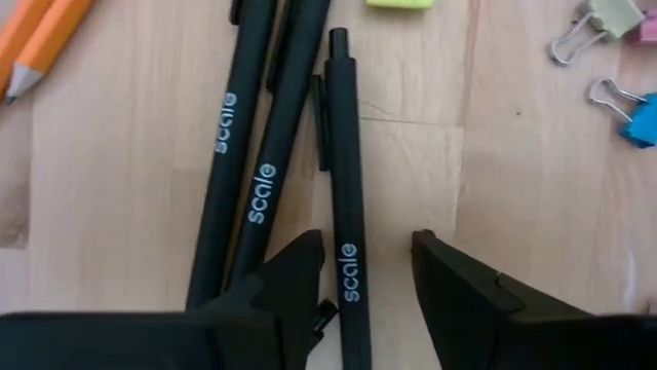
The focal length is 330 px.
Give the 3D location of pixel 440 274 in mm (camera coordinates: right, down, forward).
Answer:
(27, 21, 81)

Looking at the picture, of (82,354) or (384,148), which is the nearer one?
(82,354)

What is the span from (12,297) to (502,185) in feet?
0.481

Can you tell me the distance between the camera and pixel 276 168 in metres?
0.091

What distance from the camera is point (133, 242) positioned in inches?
3.84

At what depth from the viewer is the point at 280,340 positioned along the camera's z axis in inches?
2.40

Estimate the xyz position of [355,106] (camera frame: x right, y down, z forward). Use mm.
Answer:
(7, -22, 90)

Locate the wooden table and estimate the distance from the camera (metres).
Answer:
[103,185], 0.097 metres

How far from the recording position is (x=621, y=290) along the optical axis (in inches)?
3.76

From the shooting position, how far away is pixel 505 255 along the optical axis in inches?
3.73

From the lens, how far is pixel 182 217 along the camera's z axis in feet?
0.320

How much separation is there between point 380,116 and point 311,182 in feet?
0.088

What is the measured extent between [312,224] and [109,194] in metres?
0.060

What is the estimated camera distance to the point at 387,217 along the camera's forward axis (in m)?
0.094

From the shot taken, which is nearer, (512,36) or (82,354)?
(82,354)

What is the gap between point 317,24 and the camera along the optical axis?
88 millimetres

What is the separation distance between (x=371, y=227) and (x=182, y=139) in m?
0.060
